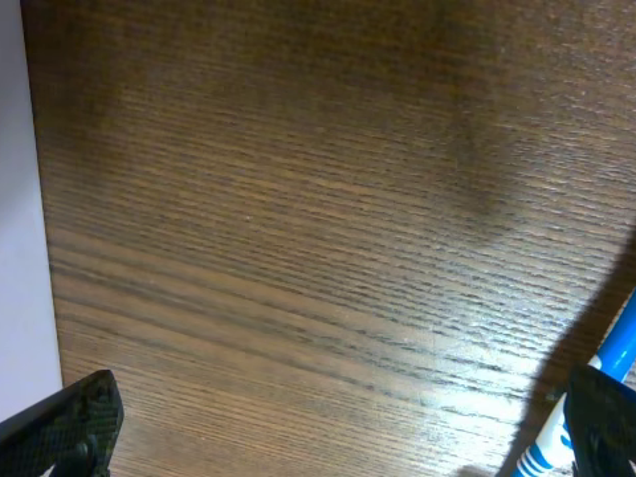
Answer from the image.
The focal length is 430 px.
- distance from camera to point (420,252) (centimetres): 12.6
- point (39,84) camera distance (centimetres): 12.8
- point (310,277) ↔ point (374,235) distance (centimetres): 2.5
